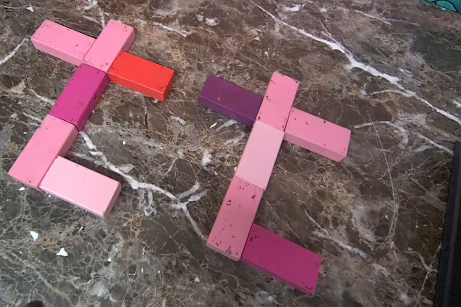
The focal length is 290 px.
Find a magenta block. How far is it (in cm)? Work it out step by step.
Position in the image: (86, 86)
Opposite edges: (66, 121), (96, 68)
Size in pixels = √((96 - 66)² + (121 - 68)²) = 61 px
Physical size ≈ 5.8 cm
Distance = focal length · physical size / size in pixels = 290 · 5.8 / 61 = 27.6 cm
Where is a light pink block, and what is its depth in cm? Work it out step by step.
Position in the image: (49, 144)
Opposite edges: (28, 141), (54, 159)
Size in pixels = √((54 - 28)² + (159 - 141)²) = 32 px
Physical size ≈ 2.8 cm
Distance = focal length · physical size / size in pixels = 290 · 2.8 / 32 = 25.4 cm
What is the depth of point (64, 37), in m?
0.30
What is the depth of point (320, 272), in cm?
24.3
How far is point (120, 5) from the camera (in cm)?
34.2
